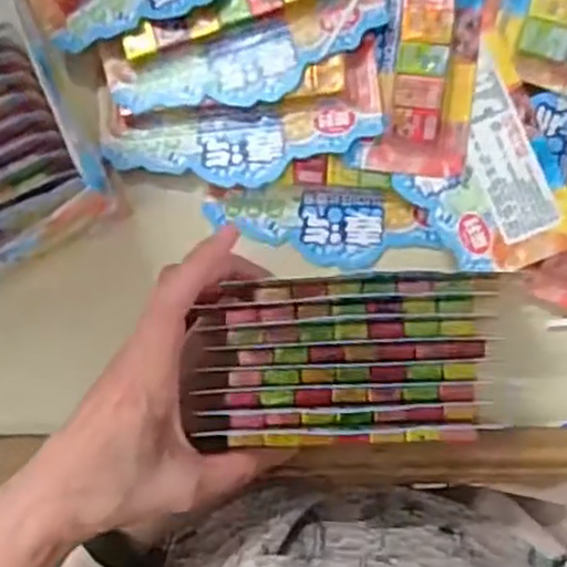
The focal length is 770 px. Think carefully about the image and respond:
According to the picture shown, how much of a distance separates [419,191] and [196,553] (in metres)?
0.218

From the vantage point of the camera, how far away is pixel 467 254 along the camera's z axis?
1.267 ft

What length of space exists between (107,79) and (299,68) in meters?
0.100

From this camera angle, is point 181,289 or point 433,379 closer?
point 181,289

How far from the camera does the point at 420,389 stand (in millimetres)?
366

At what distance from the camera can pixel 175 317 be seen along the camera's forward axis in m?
0.320

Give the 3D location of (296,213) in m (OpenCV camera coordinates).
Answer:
(0.007, -0.037, 0.406)

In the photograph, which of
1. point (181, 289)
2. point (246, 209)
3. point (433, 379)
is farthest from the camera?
point (246, 209)

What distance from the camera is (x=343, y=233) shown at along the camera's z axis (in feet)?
1.330

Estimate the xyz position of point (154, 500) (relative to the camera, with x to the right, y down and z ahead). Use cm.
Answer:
(-5.6, 9.5, 33.4)

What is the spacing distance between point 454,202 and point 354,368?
0.331 feet

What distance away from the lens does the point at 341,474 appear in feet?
1.267

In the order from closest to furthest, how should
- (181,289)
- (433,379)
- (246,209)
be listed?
(181,289) < (433,379) < (246,209)

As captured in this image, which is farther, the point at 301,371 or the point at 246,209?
the point at 246,209

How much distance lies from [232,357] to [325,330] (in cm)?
4.6

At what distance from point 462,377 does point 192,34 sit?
218 mm

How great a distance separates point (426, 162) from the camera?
0.394 meters

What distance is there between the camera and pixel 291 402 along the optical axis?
0.366 meters

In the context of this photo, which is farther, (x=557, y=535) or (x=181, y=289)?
(x=557, y=535)

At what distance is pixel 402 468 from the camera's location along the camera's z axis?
386 mm

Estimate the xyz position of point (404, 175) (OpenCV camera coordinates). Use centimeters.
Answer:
(6.3, -5.6, 39.7)

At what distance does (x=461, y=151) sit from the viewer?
1.280 ft

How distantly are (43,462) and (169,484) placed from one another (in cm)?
5.9
